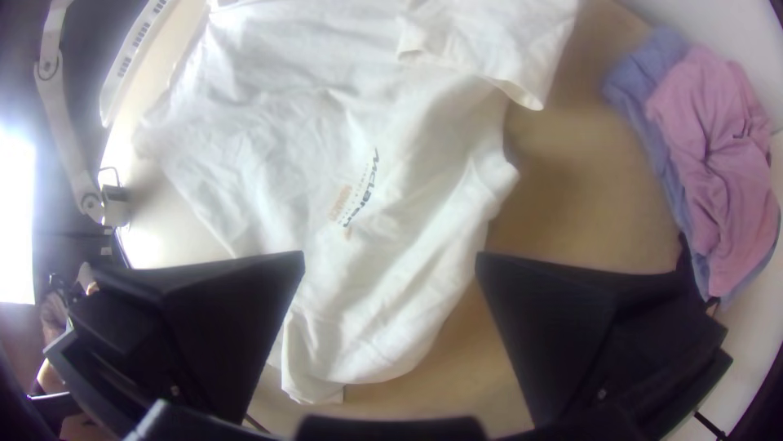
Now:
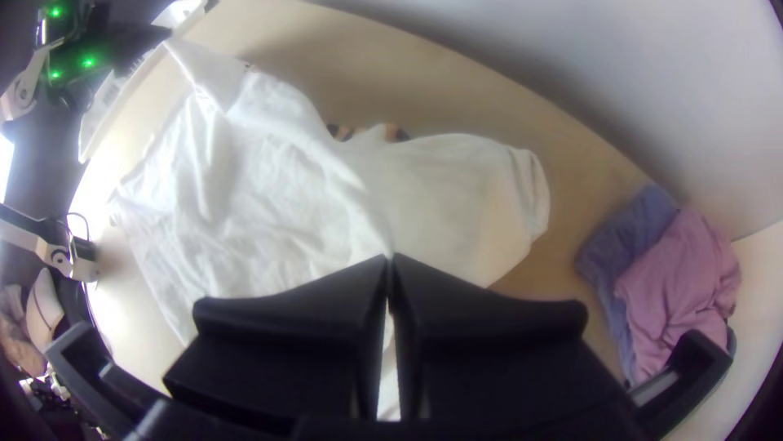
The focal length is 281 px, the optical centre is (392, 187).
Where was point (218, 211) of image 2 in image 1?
[251, 89]
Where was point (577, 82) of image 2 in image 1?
out of view
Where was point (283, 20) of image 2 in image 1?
out of view
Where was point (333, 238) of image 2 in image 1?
[368, 82]
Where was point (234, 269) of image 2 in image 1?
[271, 136]
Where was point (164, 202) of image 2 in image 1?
[195, 108]
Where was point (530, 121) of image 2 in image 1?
out of view
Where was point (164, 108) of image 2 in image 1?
[185, 39]
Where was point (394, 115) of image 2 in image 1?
out of view
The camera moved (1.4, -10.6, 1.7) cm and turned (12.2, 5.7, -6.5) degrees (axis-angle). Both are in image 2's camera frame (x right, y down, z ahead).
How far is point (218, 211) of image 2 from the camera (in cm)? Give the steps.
Same point in image 1: (251, 89)
Lens distortion: too large to triangulate
Estimated depth ≈ 29.7 cm
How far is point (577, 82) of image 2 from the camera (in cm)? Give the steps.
Same point in image 1: out of view, so can't triangulate
Estimated depth ≈ 42.0 cm
